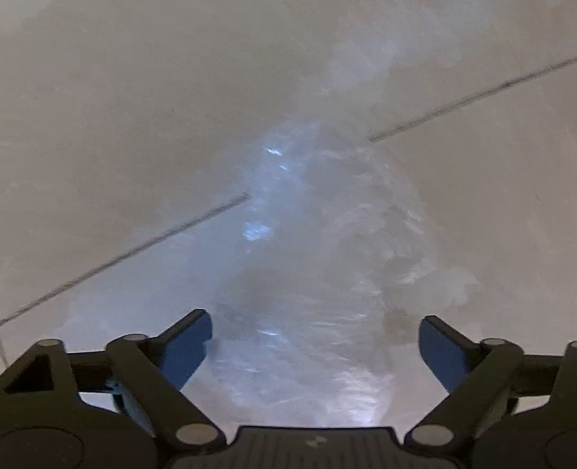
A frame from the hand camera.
> Say whether pixel x=489, y=377 is located less than 0.043 meters from the camera that shot this. (yes/no)
No.
> Which is the far one, pixel x=110, y=370 or pixel x=472, y=463?
Pixel x=110, y=370 is further away.
> How much is the distance from pixel x=489, y=377 to pixel x=107, y=384?
~0.108 meters
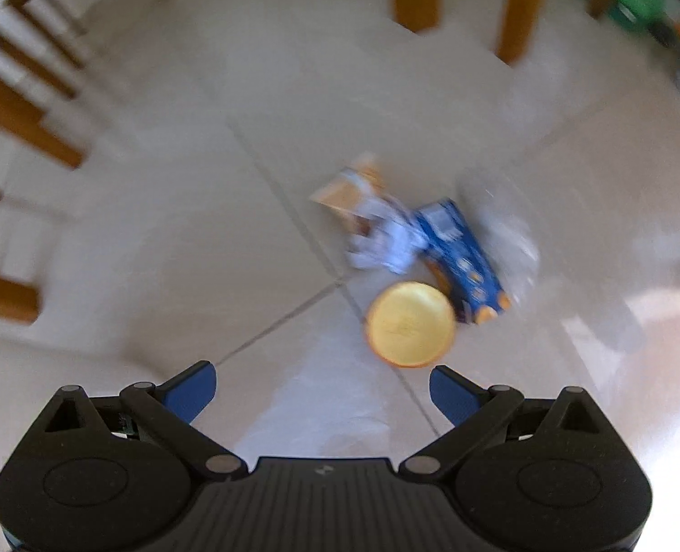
> Say whether pixel x=457, y=418 is located less than 0.23 meters from the camera that shot this. (yes/no)
Yes.
> Which is the far one, pixel x=234, y=480 or pixel x=517, y=410?
Pixel x=517, y=410 is further away.
> How much is the distance from pixel x=489, y=450 to pixel x=285, y=517?
~0.052 meters
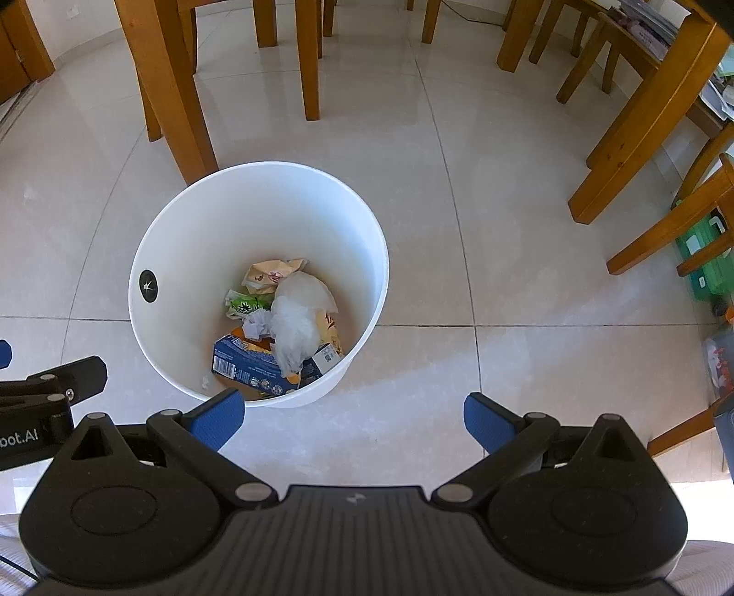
> Say whether pixel x=573, y=476 is located less than 0.1 meters from the camera that shot this. (yes/no)
Yes.
> Which is the far one, pixel x=503, y=430 or pixel x=397, y=493?
Pixel x=503, y=430 is further away.
> How much is the distance from pixel x=503, y=430 to pixel x=396, y=496?
~0.062 meters
